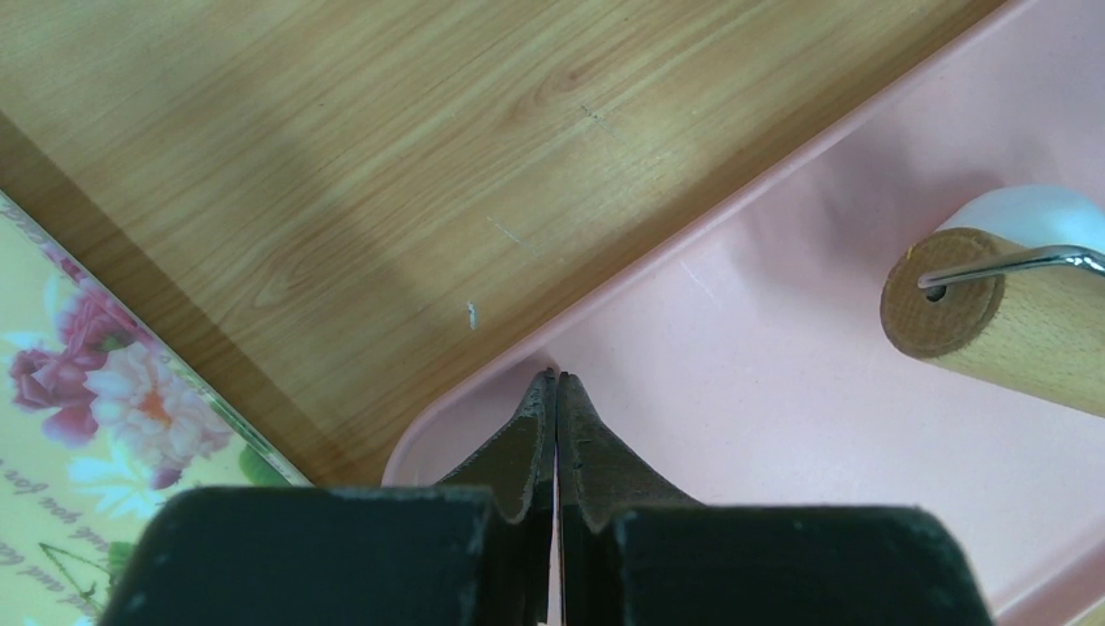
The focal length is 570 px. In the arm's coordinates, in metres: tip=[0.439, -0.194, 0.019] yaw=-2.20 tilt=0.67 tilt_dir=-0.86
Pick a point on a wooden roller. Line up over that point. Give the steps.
Wooden roller: pixel (1010, 329)
Where the gripper would land: (554, 378)
Offset right in the image ~ 0.080 m
Offset up in the image ~ 0.026 m
Image right, in the arm's axes = (cos(yaw), sin(yaw)) = (cos(-2.20), sin(-2.20)) = (-0.589, -0.808)
Image up, in the arm's axes = (-sin(yaw), cos(yaw)) = (0.808, -0.589)
Move = offset right * image right + offset up * image up = 0.080 * (-0.589, -0.808) + 0.026 * (0.808, -0.589) = (-0.026, -0.080) m
Target = tip + move = (0.439, -0.194) + (-0.026, -0.080) = (0.413, -0.274) m
Distance to move = sqrt((-0.026)**2 + (-0.080)**2) = 0.084 m
Lined up before the move (within 0.02 m)? 0.084 >= 0.02, so no
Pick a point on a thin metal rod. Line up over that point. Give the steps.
Thin metal rod: pixel (1079, 257)
Where the gripper would land: (554, 378)
Offset right in the image ~ 0.088 m
Offset up in the image ~ 0.041 m
Image right, in the arm's axes = (cos(yaw), sin(yaw)) = (cos(-2.20), sin(-2.20)) = (-0.589, -0.808)
Image up, in the arm's axes = (-sin(yaw), cos(yaw)) = (0.808, -0.589)
Move = offset right * image right + offset up * image up = 0.088 * (-0.589, -0.808) + 0.041 * (0.808, -0.589) = (-0.019, -0.095) m
Target = tip + move = (0.439, -0.194) + (-0.019, -0.095) = (0.420, -0.289) m
Distance to move = sqrt((-0.019)**2 + (-0.095)**2) = 0.097 m
Lined up before the move (within 0.02 m)? 0.097 >= 0.02, so no
